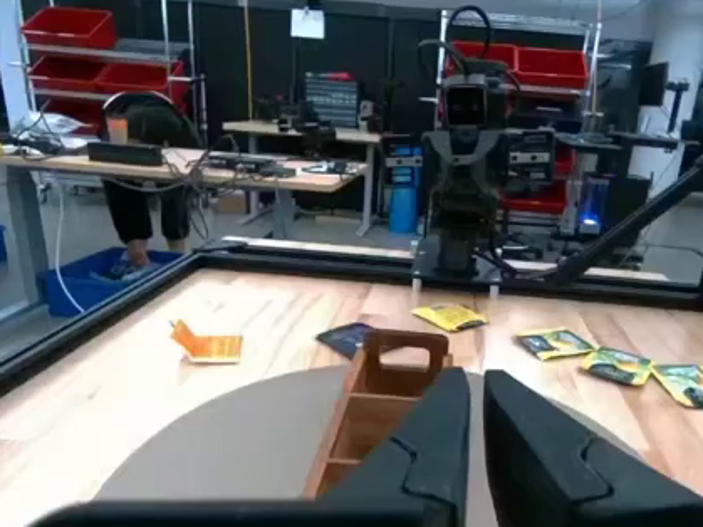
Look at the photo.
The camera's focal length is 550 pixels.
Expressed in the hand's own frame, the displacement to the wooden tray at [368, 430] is 0.052 meters to the left, 0.159 meters down and 0.232 meters forward.
